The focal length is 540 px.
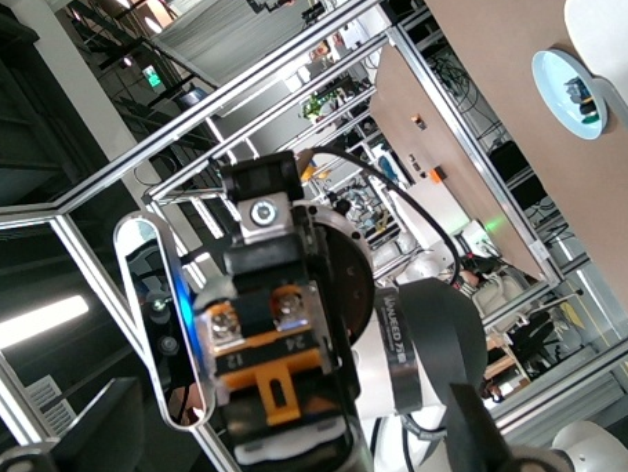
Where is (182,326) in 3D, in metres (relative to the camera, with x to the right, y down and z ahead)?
(-0.070, 0.048, 0.293)

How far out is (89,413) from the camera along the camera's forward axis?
0.135 m

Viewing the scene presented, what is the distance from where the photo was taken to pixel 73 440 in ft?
0.401

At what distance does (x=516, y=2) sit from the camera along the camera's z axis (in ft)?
3.011

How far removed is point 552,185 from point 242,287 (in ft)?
4.387

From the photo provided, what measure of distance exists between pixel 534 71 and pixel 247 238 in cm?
94.7

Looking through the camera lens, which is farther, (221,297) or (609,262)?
(609,262)

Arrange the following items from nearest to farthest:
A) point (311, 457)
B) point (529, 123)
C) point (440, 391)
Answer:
point (311, 457) < point (440, 391) < point (529, 123)

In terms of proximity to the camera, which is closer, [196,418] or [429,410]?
[196,418]

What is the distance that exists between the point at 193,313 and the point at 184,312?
0.332ft

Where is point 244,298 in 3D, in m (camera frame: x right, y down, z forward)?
(-0.023, 0.021, 0.181)

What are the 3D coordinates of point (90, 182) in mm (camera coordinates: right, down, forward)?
(-627, -151, 1515)

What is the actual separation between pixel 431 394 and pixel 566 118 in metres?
0.764

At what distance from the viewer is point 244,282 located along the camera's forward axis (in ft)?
0.616

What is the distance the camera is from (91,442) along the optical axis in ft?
0.407

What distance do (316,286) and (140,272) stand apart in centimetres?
13.8

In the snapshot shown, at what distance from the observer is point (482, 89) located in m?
1.392

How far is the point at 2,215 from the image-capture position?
1276 mm

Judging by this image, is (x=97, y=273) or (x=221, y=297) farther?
(x=97, y=273)

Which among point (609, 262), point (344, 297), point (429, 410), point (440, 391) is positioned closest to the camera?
point (344, 297)

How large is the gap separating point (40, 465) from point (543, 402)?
1.813 metres

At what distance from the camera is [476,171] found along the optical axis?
2209 mm

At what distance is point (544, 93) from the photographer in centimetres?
98.7
